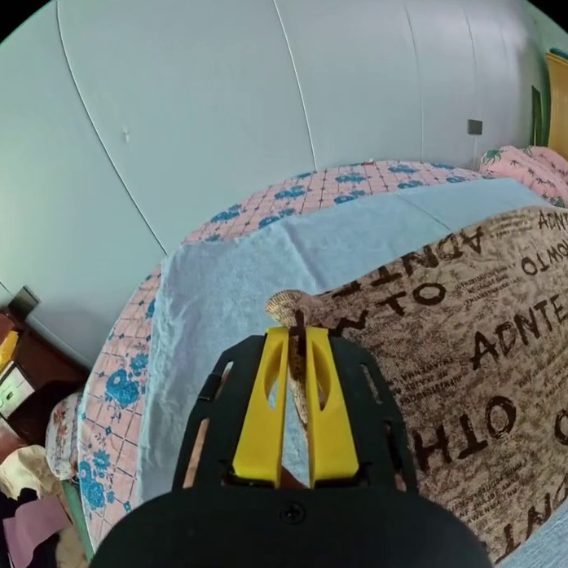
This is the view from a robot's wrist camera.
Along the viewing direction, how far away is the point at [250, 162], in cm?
About 81.0 cm from the camera.
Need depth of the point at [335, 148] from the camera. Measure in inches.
About 35.0 in from the camera.
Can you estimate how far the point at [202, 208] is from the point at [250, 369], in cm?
I get 86.2 cm.
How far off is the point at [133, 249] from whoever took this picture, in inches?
The camera is 31.3 in from the point at [133, 249].
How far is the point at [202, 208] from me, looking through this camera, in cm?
Looks like 83.3 cm.
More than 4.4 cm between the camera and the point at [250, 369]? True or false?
true
